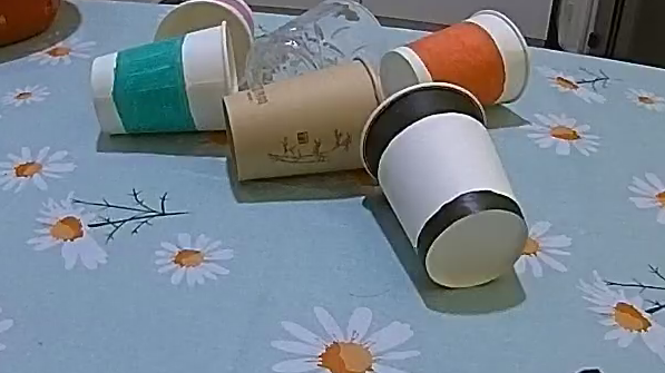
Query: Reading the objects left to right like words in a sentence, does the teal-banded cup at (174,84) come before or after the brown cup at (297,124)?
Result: Before
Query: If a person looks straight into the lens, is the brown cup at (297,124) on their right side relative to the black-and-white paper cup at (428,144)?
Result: Yes
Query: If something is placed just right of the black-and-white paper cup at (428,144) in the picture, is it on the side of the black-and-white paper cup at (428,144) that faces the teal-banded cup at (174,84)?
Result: No
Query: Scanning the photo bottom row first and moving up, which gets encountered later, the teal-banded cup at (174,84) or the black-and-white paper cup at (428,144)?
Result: The teal-banded cup
